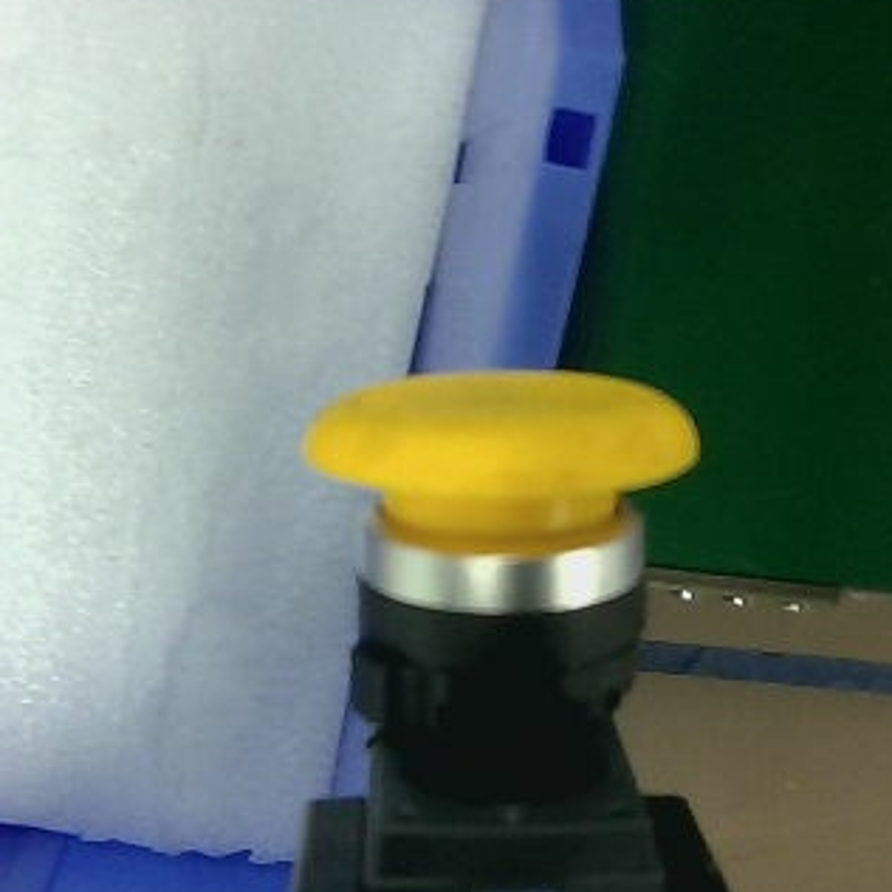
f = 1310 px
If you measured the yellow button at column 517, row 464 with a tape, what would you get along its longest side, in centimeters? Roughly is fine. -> ~4 cm
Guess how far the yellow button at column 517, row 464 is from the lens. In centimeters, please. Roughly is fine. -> ~12 cm
